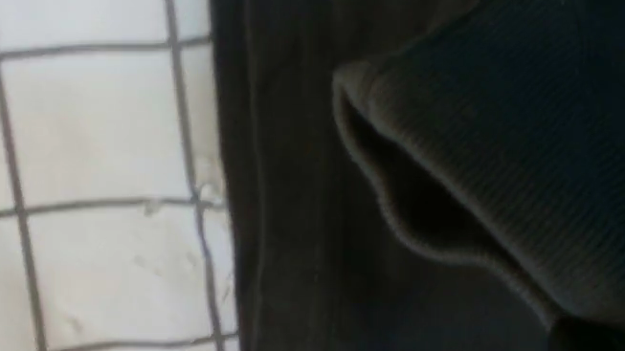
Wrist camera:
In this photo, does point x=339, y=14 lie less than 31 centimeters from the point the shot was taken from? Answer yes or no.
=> Yes
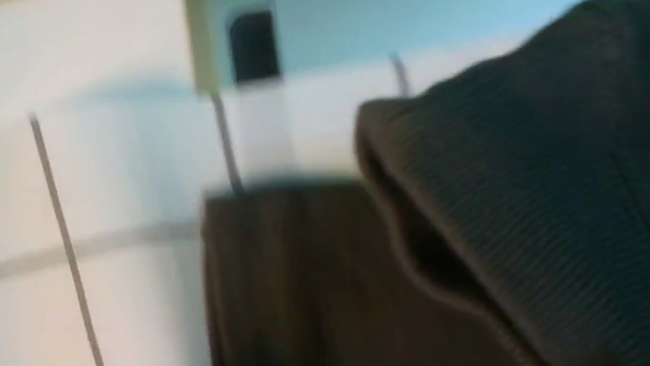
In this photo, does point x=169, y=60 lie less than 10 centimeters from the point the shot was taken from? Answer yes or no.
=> No
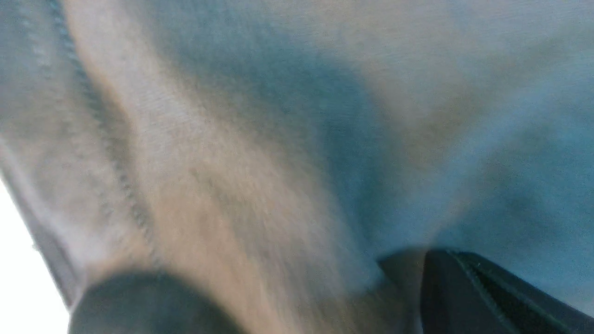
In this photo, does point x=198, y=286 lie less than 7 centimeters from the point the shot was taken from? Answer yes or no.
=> No
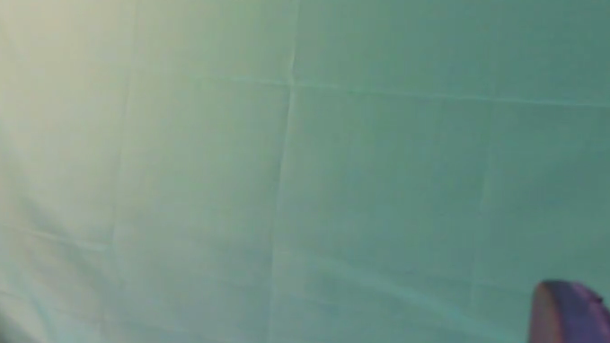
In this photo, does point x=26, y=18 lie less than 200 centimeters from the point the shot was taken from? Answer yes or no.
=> Yes
